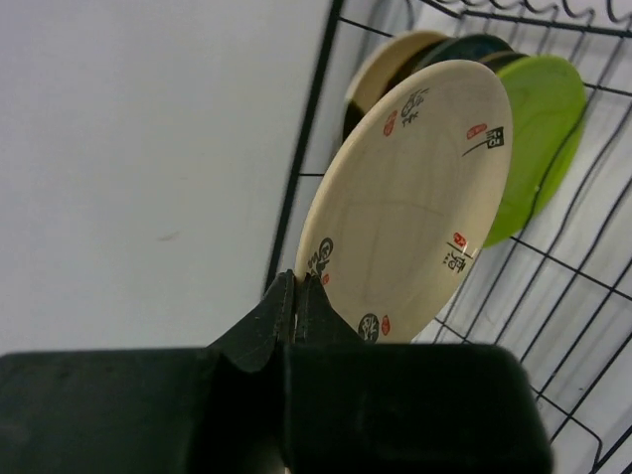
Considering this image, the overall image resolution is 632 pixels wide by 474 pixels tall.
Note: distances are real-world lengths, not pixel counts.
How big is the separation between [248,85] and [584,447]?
47.7 cm

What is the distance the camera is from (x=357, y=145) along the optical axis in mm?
140

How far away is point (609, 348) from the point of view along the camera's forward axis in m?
0.318

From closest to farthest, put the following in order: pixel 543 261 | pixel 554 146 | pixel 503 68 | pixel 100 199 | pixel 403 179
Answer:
1. pixel 403 179
2. pixel 503 68
3. pixel 554 146
4. pixel 543 261
5. pixel 100 199

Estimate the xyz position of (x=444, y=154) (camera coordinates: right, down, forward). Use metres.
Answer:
(0.064, -0.041, 0.193)

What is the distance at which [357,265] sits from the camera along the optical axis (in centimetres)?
18.6

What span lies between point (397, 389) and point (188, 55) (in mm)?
406

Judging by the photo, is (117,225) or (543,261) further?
(117,225)

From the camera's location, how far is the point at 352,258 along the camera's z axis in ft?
0.590

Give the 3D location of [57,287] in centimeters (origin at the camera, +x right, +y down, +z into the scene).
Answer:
(-28.0, 5.5, 42.0)

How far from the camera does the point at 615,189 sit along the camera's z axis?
302 mm

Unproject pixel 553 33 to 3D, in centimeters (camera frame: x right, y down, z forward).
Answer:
(19.9, -17.1, 32.1)

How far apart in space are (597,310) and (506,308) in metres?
0.077

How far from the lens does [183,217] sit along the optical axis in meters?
0.464

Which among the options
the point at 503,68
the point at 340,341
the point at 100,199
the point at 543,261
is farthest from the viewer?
the point at 100,199

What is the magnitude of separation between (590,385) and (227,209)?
420mm

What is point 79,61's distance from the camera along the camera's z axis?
323mm

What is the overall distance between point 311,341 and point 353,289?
0.356 feet

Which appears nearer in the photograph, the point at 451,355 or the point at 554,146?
the point at 451,355

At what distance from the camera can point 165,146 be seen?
405 millimetres

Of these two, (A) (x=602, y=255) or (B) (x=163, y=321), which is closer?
(A) (x=602, y=255)

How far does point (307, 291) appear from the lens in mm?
122

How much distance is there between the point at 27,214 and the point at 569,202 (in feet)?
1.602
